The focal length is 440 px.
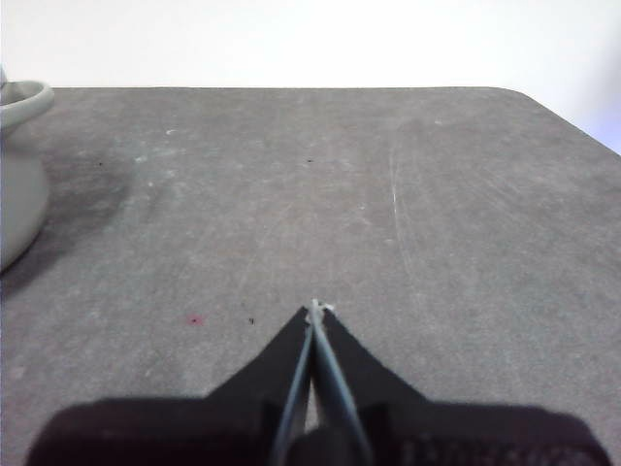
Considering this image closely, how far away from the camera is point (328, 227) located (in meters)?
0.39

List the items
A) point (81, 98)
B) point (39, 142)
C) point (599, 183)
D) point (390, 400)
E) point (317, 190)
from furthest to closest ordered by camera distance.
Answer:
1. point (81, 98)
2. point (39, 142)
3. point (599, 183)
4. point (317, 190)
5. point (390, 400)

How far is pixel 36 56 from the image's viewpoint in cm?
67.0

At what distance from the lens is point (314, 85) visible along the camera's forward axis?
0.73 meters

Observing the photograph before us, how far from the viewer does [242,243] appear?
1.183 ft

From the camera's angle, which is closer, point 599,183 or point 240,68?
point 599,183

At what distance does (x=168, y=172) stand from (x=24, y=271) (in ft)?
0.58

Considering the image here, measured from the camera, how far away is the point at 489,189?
45.2 centimetres

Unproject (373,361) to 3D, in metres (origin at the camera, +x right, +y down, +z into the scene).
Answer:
(0.012, 0.028, 0.095)

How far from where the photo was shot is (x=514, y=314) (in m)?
0.30

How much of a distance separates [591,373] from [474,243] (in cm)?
13.5

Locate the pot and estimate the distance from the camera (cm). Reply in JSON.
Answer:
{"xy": [18, 166], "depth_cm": 29.9}

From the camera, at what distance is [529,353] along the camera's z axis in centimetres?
27.3

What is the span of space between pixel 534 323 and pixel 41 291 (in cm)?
33.8

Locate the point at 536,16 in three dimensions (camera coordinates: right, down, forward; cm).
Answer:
(34.4, -33.9, 69.3)

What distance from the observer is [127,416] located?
54mm

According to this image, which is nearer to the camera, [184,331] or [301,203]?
[184,331]

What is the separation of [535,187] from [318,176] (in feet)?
0.74
